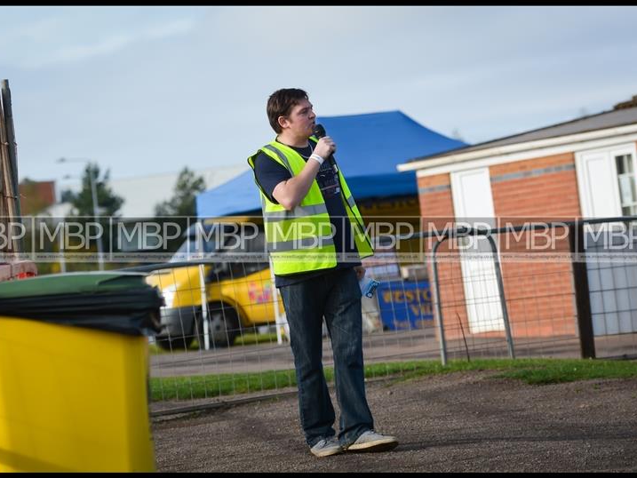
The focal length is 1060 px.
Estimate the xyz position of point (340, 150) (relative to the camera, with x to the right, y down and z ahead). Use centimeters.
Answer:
(40, -159, 1907)

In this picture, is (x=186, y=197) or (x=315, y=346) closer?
(x=315, y=346)

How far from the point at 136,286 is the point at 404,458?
6.88 feet

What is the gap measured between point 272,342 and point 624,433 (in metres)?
4.74

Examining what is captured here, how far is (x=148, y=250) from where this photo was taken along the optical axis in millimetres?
30159

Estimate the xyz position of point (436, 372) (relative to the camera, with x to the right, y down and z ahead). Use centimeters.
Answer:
(109, 123, 980)

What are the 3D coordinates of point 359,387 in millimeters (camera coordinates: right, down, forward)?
(227, 826, 5890)

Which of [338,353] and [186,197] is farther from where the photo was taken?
[186,197]

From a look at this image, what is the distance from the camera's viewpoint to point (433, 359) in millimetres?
10797

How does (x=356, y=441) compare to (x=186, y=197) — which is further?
(x=186, y=197)

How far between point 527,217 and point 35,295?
42.0ft

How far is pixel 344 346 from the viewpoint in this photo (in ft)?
19.4

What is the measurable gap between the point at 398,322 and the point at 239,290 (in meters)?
1.74

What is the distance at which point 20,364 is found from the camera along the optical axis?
160 inches

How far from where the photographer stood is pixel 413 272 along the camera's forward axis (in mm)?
11757

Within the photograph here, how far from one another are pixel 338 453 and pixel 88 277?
7.40ft

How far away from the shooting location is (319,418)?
6001 mm

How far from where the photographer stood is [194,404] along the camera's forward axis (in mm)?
9463

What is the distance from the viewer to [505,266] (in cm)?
1348

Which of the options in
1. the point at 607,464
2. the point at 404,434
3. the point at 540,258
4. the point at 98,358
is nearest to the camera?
the point at 98,358

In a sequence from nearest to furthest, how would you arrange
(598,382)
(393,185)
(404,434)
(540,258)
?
(404,434), (598,382), (540,258), (393,185)

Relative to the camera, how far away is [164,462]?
6.46m

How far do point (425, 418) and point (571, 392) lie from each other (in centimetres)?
146
